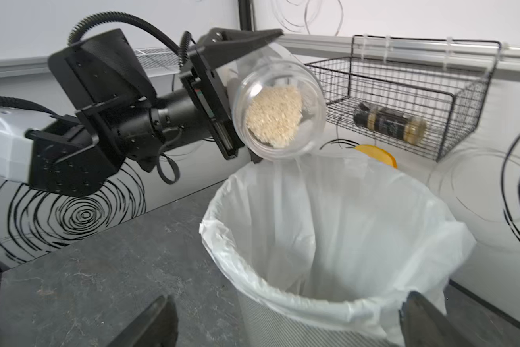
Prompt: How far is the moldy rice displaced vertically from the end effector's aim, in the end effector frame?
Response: 1.3 centimetres up.

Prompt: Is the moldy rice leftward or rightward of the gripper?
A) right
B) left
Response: B)

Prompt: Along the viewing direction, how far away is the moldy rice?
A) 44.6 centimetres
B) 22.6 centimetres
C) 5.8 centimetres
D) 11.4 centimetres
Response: B)

